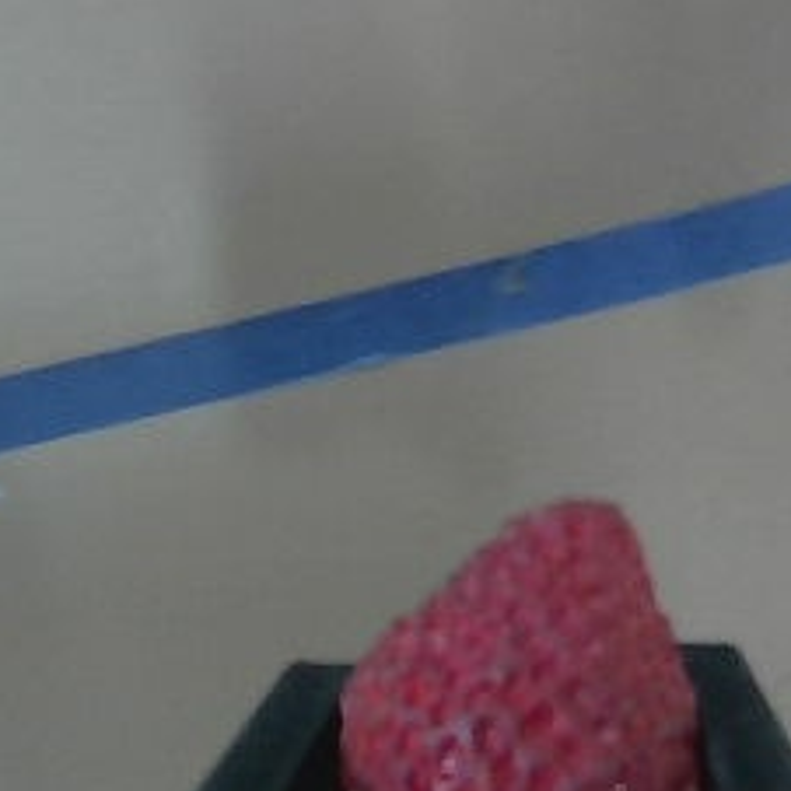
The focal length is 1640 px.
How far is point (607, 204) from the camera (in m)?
0.202
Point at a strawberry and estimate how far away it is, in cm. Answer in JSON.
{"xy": [523, 715], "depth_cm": 13.0}
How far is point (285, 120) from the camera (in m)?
0.197
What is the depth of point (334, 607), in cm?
21.7
